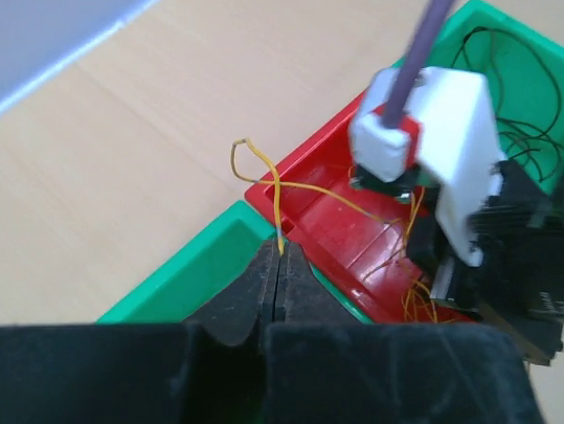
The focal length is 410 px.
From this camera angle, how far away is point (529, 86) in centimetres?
31.0

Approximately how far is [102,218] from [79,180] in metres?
0.045

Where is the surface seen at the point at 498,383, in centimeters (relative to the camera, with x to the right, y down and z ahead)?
(1.6, 1.3, 3.0)

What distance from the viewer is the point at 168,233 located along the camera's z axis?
1.077 feet

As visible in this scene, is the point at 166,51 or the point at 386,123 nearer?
the point at 386,123

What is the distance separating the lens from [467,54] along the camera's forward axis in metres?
0.310

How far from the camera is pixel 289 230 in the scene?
240mm

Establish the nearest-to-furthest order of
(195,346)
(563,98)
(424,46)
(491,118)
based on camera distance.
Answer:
(195,346) < (424,46) < (491,118) < (563,98)

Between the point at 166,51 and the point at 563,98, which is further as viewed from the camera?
the point at 166,51

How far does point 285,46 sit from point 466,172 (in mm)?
302

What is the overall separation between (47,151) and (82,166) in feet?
0.128

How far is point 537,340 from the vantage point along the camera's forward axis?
18.1 cm

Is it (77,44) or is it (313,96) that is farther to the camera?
(77,44)

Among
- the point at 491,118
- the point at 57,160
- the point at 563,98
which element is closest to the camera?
the point at 491,118

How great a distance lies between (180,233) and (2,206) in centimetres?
15.6

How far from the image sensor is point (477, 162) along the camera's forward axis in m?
0.156

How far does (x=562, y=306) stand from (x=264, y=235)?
0.149 m

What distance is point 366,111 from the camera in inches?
5.80

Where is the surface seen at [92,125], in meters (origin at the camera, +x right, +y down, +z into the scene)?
(-0.172, -0.079, 0.376)

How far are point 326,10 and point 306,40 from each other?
0.046 metres

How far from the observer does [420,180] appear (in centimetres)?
14.9

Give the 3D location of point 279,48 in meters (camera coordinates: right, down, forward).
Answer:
(-0.002, -0.161, 0.400)

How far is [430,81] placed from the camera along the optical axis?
15.4 centimetres
